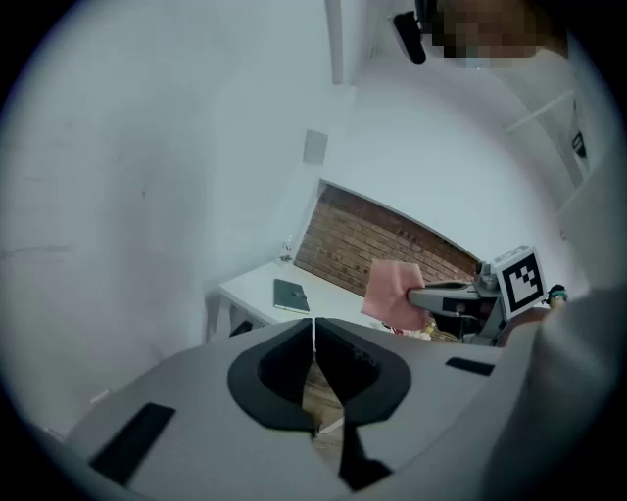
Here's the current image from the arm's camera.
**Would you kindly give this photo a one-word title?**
Workspace

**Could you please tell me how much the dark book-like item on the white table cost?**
I'm sorry, but the photo can't show what it cost.

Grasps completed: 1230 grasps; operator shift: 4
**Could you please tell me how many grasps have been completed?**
1230 grasps

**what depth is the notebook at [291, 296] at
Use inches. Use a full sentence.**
From the lens, the notebook at [291, 296] is about 23.3 in away.

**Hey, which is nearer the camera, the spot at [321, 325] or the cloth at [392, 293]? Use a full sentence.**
From the camera's viewpoint, the closer of the spot at [321, 325] and the cloth at [392, 293] is the spot at [321, 325].

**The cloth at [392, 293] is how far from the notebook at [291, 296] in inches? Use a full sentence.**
The notebook at [291, 296] and the cloth at [392, 293] sit about 18.0 in from each other.

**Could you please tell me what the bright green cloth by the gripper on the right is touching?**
The cloth by that gripper is actually pink, and it is touching the gripper's jaws.

